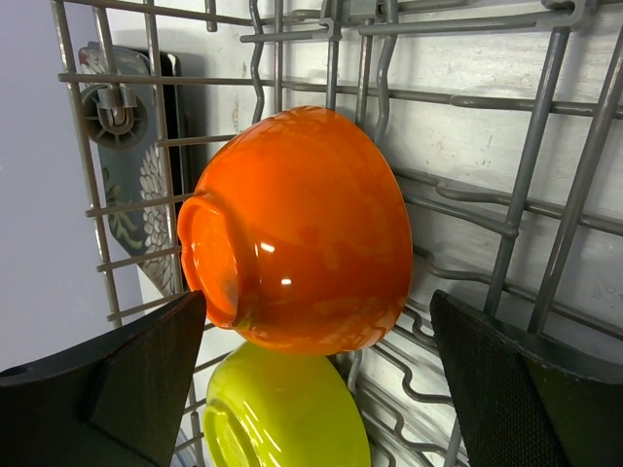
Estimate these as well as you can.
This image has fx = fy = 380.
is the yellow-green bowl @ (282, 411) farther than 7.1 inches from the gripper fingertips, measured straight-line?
no
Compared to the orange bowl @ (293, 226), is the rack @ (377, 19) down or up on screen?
up
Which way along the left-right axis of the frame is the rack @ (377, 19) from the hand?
right
